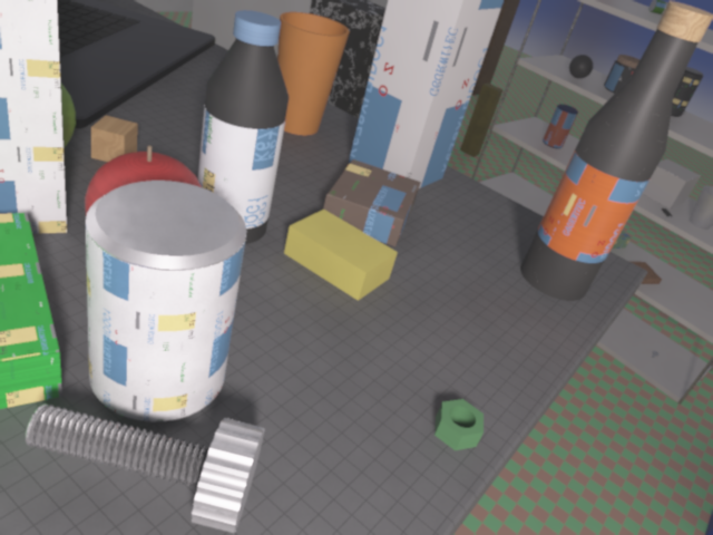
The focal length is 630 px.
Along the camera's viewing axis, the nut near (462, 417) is 382 mm out.
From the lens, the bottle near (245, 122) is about 424 mm away.
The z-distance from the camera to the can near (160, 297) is 282 mm.
